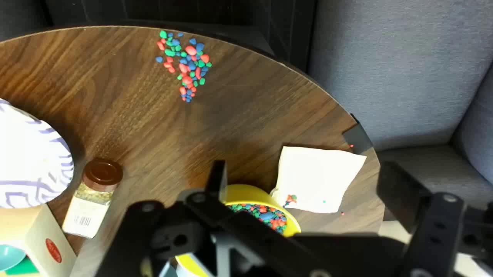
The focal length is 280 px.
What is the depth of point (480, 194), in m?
1.137
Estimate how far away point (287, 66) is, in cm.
31.6
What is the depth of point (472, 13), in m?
0.926
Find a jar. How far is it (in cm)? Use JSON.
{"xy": [103, 172], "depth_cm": 33.9}
